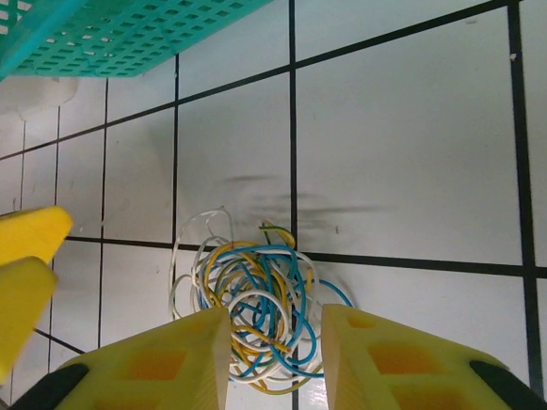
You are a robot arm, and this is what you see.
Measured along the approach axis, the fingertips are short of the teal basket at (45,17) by 9.4 cm.
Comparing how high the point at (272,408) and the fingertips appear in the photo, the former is lower.
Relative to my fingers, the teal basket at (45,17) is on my left.
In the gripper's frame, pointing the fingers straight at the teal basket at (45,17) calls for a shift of 9.0 cm left and 6.8 cm up.
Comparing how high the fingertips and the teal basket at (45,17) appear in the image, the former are lower.
